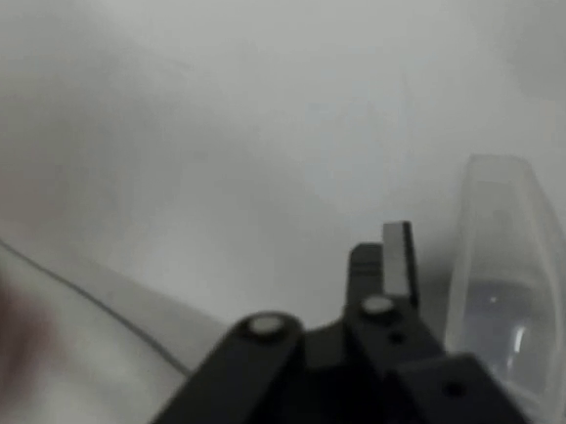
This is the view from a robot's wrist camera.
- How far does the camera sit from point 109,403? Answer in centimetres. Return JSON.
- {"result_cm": 27.1}
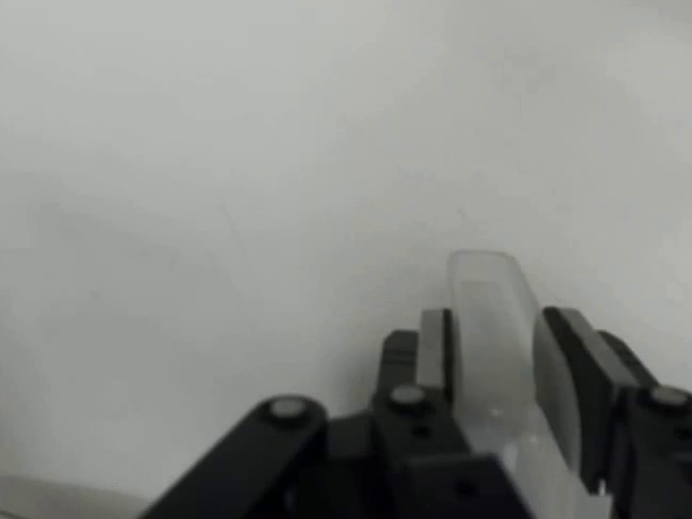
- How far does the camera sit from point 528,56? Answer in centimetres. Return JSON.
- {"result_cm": 22.8}
